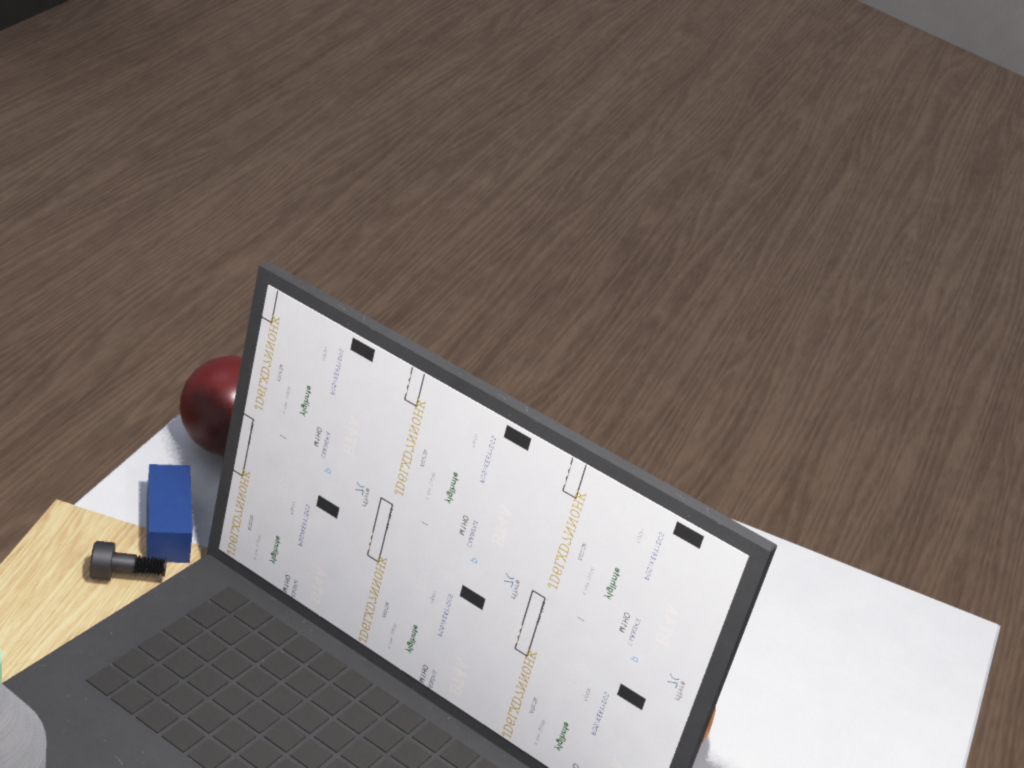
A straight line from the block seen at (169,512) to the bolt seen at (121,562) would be 1.9 inches long.
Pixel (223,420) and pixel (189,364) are 48.2 inches apart.
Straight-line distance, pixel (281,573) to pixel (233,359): 6.9 inches.
